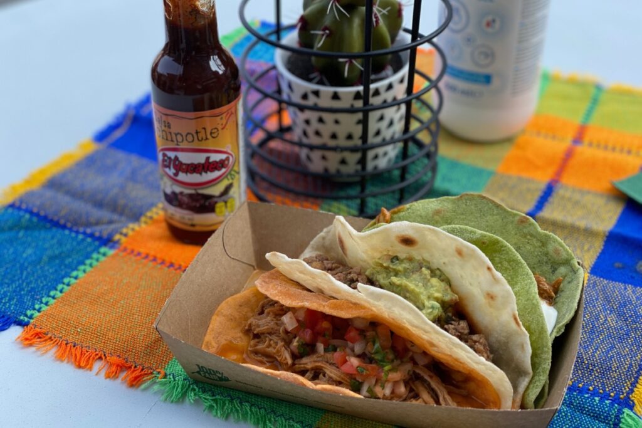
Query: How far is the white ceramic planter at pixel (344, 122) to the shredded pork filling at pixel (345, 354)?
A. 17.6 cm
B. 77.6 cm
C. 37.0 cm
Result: A. 17.6 cm
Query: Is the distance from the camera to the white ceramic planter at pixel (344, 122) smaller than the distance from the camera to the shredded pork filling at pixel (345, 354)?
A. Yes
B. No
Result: B. No
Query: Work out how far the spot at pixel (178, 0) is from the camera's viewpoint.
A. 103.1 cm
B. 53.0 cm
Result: B. 53.0 cm
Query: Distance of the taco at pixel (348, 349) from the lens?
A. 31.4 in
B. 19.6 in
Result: B. 19.6 in
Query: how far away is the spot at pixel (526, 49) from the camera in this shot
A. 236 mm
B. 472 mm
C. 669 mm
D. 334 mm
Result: C. 669 mm
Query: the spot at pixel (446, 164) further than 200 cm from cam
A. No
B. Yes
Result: A. No
